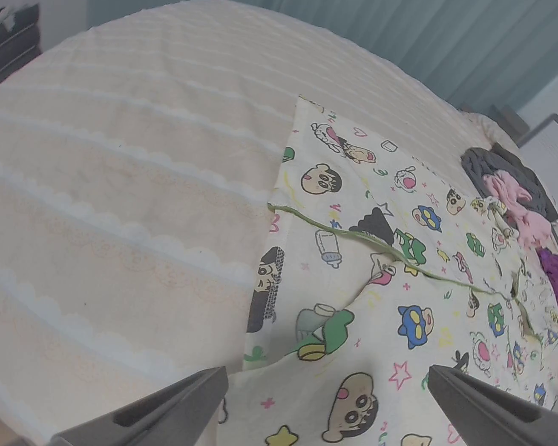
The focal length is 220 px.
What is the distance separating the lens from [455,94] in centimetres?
113.7

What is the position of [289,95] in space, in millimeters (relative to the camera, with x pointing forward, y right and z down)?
(340, 10, -205)

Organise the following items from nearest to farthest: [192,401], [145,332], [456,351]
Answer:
[192,401]
[145,332]
[456,351]

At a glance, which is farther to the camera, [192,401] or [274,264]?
[274,264]

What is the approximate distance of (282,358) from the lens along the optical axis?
125mm

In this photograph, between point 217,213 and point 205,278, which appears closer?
point 205,278

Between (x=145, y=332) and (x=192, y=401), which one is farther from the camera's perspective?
(x=145, y=332)

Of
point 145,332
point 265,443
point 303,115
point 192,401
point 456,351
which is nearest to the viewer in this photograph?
point 192,401

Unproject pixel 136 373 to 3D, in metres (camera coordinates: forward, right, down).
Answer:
(0.105, -0.091, 0.084)

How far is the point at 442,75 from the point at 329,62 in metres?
1.154

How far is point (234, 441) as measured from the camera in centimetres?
9.2

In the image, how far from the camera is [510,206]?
356mm

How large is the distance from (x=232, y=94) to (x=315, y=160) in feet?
0.535

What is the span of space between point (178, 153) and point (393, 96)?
60.0cm

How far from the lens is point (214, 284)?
0.152m

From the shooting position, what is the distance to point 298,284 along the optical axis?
15.9 cm

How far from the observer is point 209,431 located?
3.72 inches

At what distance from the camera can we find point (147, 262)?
0.149m

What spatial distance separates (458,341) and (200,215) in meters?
0.275

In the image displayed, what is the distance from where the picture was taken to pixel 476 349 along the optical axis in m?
0.155

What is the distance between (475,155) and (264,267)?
658 millimetres

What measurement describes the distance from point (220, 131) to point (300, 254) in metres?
0.168

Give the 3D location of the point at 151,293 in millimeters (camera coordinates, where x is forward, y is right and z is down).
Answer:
(137, -87, 43)
